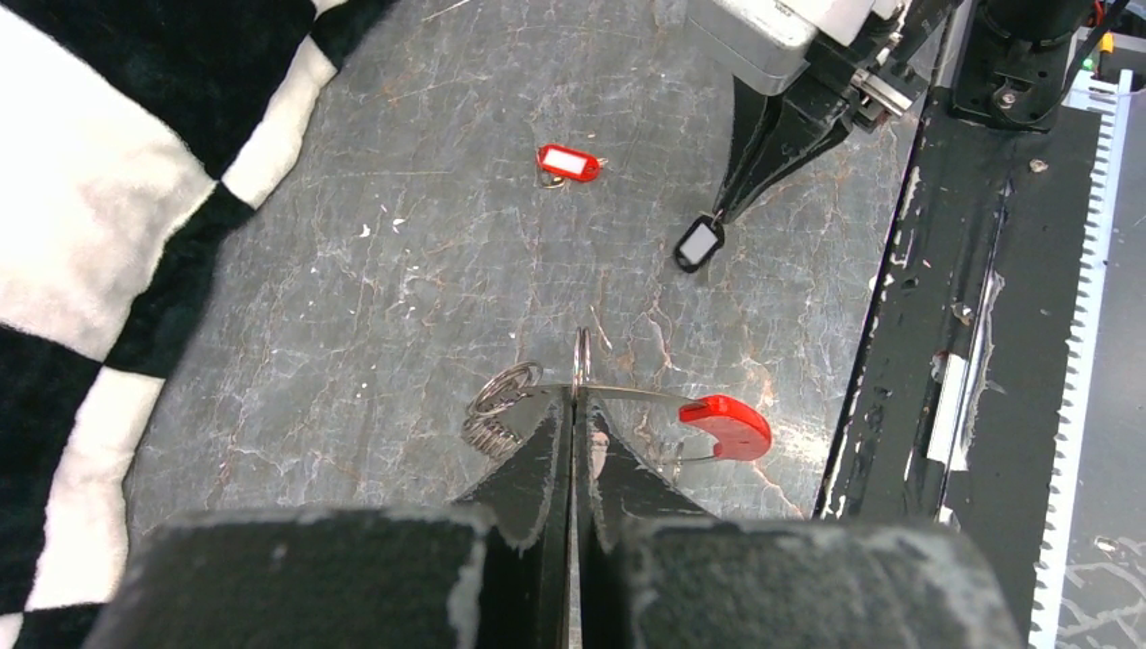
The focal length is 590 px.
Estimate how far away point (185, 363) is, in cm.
40.2
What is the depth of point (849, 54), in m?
0.20
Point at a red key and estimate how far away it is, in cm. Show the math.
Position in the image: (566, 162)
Opposite edges: (539, 155), (597, 172)
Size in the image = √((597 - 539)² + (172 - 155)²) = 60 px
True size ≈ 4.6 cm
Distance from the camera = focal length · true size / size in the image = 590 · 4.6 / 60 = 45.2 cm
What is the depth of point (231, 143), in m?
0.40
